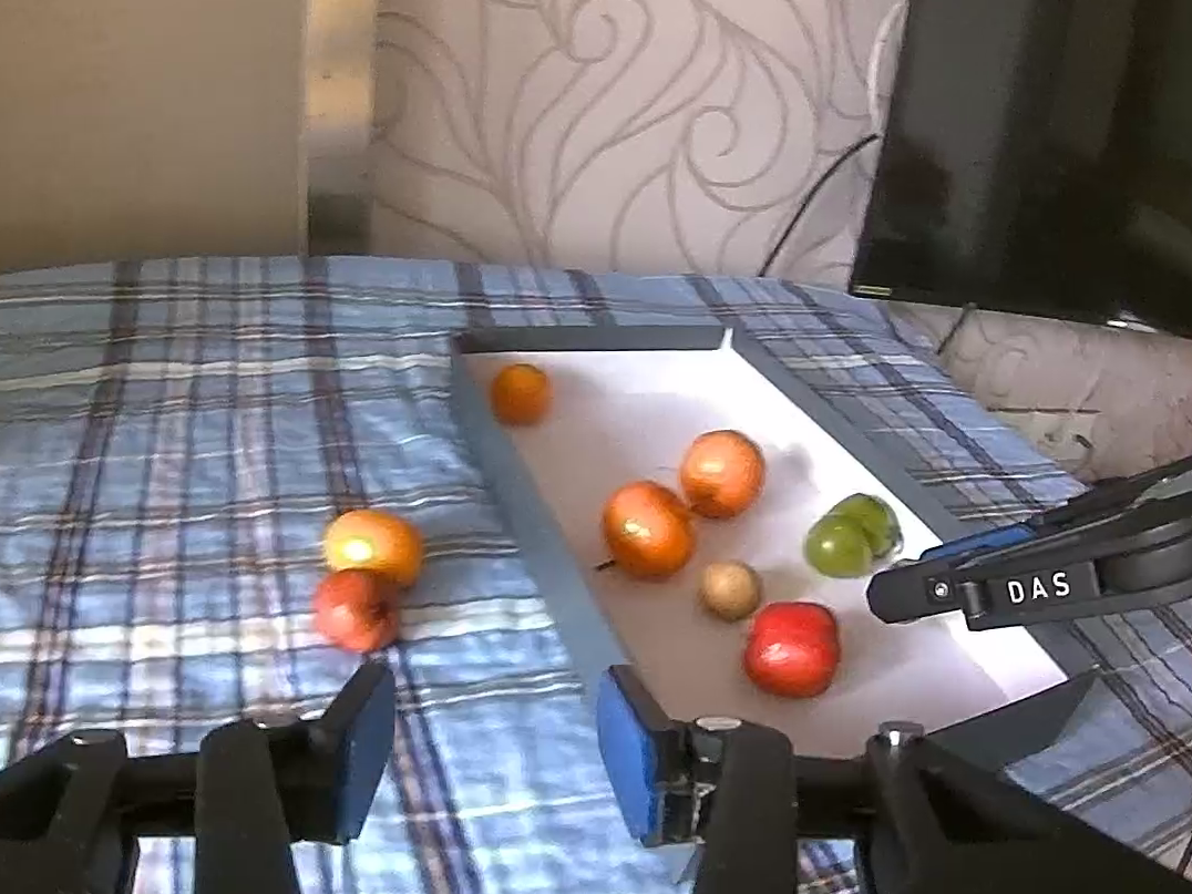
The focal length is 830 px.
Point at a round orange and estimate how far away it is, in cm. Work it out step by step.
Location: (379, 543)
Edges: (325, 533), (422, 555)
Span in the image = √((422 − 325)² + (555 − 533)²) = 99 px
Real span ≈ 3.9 cm
Depth = focal length × real span ÷ span in the image = 830 × 3.9 ÷ 99 = 32.7 cm
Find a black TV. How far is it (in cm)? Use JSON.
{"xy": [1106, 109], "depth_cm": 65.8}
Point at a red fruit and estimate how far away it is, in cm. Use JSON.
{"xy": [791, 648], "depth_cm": 26.7}
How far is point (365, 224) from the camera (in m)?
0.639
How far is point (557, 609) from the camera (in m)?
0.304
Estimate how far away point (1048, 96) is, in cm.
64.3
